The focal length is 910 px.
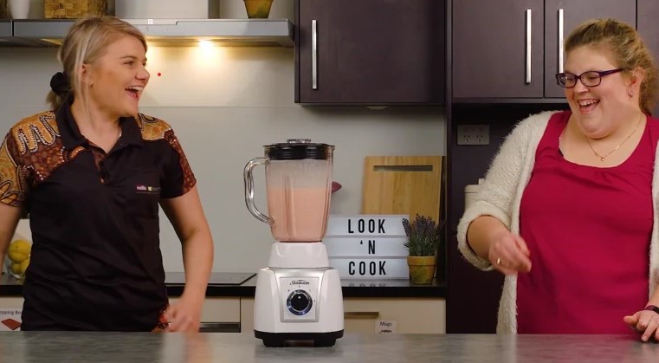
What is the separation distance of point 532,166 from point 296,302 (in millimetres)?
818

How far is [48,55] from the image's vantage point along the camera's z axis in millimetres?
3527

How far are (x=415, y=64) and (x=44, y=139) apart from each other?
161 cm

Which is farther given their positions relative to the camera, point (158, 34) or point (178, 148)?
point (158, 34)

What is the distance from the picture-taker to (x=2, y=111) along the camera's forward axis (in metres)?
3.54

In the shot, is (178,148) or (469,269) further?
(469,269)

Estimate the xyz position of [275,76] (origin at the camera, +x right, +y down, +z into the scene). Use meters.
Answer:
(-0.20, -0.40, 3.47)

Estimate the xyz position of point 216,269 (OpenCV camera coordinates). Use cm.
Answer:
(-43, 34, 348)

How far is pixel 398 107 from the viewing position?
11.3ft

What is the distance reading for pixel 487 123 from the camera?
3398mm

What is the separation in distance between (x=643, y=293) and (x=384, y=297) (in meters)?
1.21

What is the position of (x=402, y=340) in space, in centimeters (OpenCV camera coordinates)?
(12, 26, 147)

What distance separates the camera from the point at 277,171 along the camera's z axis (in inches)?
61.2

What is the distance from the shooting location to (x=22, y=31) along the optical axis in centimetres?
314

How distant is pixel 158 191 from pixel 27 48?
6.17ft

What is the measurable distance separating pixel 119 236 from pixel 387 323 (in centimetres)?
132

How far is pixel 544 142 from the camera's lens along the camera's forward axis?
2018 millimetres

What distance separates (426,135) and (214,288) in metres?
1.02

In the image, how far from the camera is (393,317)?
2949mm

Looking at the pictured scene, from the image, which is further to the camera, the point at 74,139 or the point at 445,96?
the point at 445,96

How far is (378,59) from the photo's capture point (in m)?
3.17
